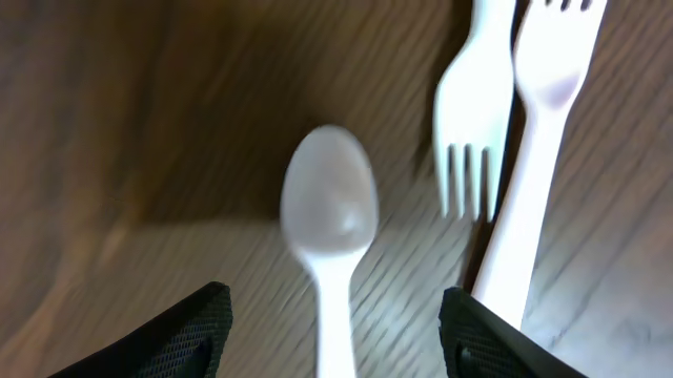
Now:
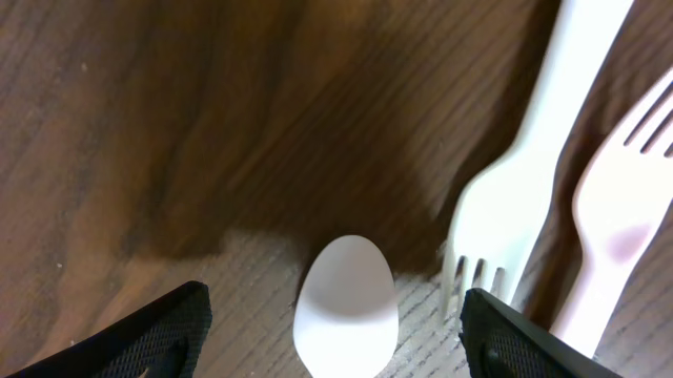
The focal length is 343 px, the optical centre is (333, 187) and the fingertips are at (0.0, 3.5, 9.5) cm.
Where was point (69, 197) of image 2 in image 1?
[54, 138]
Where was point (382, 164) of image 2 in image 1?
[342, 55]
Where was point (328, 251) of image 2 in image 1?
[304, 146]
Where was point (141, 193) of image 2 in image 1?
[124, 120]
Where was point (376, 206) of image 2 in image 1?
[343, 95]
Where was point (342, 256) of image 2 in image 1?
[318, 150]
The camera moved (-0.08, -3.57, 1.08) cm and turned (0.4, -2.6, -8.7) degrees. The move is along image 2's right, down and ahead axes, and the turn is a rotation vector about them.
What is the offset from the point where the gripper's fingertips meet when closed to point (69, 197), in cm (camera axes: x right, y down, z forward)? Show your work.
In image 1: (54, 138)
Lens distortion: small
Corrected for the turn = (54, 138) rotated by (-0.4, 2.6, 8.7) degrees = (89, 103)
Shift in y = 103 - 197 = -94 px
Pixels from centre = 103 - 187 = -84 px
Depth = (focal length * move down - pixels from centre * move ahead) / shift = (343 * (-3.57) - (-84) * 1.08) / (-94) = (-1224.51 - (-90.72)) / (-94) = -1133.79 / (-94) = 12.1 cm
Right of the camera ~ -9.5 cm
Down from the camera ~ 0.4 cm
Offset = (right, down, depth) - fingertips = (-9.5, 0.4, 12.1) - (0.0, 3.5, 9.5) = (-9.5, -3.1, 2.6) cm
Between the fingers? no
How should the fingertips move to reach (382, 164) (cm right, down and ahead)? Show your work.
In image 1: (342, 55)
Lens distortion: small
Corrected for the turn = (342, 55) rotated by (-0.4, 2.6, 8.7) degrees = (377, 61)
Shift in y = 61 - 164 = -103 px
Pixels from centre = 61 - 187 = -126 px
Depth = (focal length * move down - pixels from centre * move ahead) / shift = (343 * (-3.57) - (-126) * 1.08) / (-103) = (-1224.51 - (-136.08)) / (-103) = -1088.43 / (-103) = 10.6 cm
Right of the camera = (x - centre x) * depth / focal length = (382 - 333) * 10.6 / 343 = 1.5 cm
Down from the camera = (y - centre y) * depth / focal length = (164 - 187) * 10.6 / 343 = -0.7 cm
Offset = (right, down, depth) - fingertips = (1.5, -0.7, 10.6) - (0.0, 3.5, 9.5) = (1.5, -4.2, 1.1) cm
Between the fingers? no
